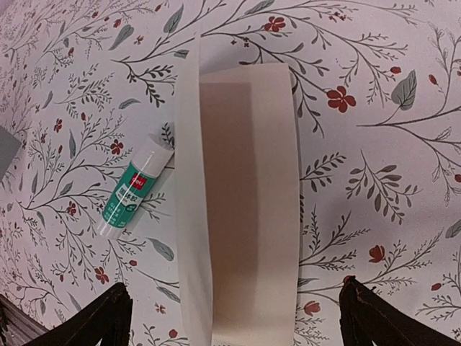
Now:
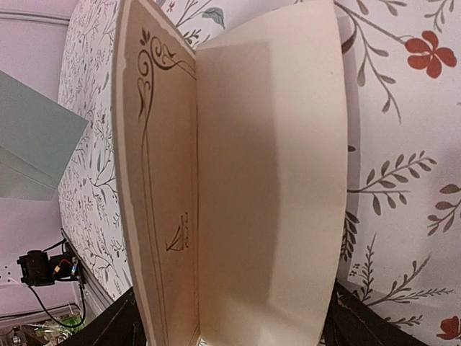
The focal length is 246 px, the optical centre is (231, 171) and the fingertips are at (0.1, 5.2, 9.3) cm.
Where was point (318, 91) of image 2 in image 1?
[277, 120]
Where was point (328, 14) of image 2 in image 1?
[283, 72]
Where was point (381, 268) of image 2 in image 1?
[323, 224]
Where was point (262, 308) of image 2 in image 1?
[254, 273]
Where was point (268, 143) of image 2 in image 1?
[248, 148]
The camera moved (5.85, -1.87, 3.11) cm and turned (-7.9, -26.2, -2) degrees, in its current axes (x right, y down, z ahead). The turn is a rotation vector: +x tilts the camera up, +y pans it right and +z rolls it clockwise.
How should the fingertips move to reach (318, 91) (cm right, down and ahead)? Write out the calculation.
Same point in image 1: (277, 120)
Lens distortion: noticeable, but triangulation still works here
Corrected for the turn = (277, 120) rotated by (7.9, 26.2, 2) degrees = (424, 70)
Shift in x = 424 − 318 = 106 px
Pixels from centre = 424 − 231 = 193 px
Depth = (focal length × move right − pixels from centre × move ahead) ÷ shift = (246 × 5.85 − 193 × 3.11) ÷ 106 = (1439.1 − 600.23) ÷ 106 = 838.87 ÷ 106 = 7.9 cm
Right of the camera ≈ 3.0 cm
Down from the camera ≈ -2.8 cm
Offset = (right, down, depth) − fingertips = (3.0, -2.8, 7.9) − (0.1, 5.2, 9.3) = (2.9, -8.0, -1.4) cm
Is that point where the fingertips would close? no
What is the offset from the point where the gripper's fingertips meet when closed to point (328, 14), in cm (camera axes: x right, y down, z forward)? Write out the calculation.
Same point in image 1: (283, 72)
Lens distortion: too large to triangulate
Depth ≈ 7.8 cm
Right of the camera ≈ 3.8 cm
Down from the camera ≈ -6.2 cm
Offset = (right, down, depth) − fingertips = (3.8, -6.2, 7.8) − (0.1, 5.2, 9.3) = (3.7, -11.4, -1.5) cm
Is that point where the fingertips would close? no
